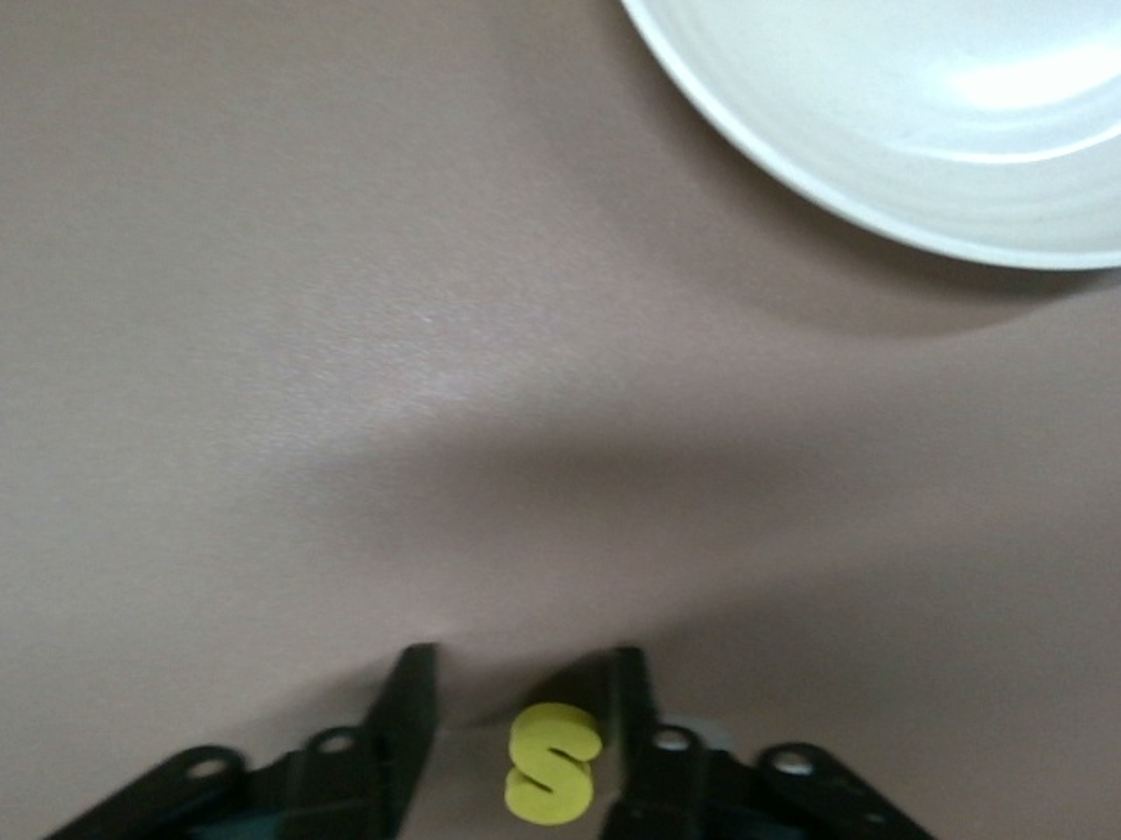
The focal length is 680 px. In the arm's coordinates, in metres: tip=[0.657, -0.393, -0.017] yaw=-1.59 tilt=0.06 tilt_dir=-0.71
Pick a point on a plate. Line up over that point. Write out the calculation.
Plate: at (951, 126)
Going straight down, the gripper lands at: (523, 684)
Offset right in the image ~ 0.102 m
Offset up in the image ~ 0.130 m
Image right, in the arm's axes = (cos(yaw), sin(yaw)) = (cos(-1.59), sin(-1.59)) = (-0.019, -1.000)
Image up, in the arm's axes = (-sin(yaw), cos(yaw)) = (1.000, -0.019)
Move = offset right * image right + offset up * image up = 0.102 * (-0.019, -1.000) + 0.130 * (1.000, -0.019) = (0.128, -0.104) m
Target = tip + move = (0.657, -0.393) + (0.128, -0.104) = (0.785, -0.497) m
Length of the move = sqrt(0.128**2 + (-0.104)**2) = 0.165 m
Lined up already (within 0.02 m)? 0.165 >= 0.02, so no
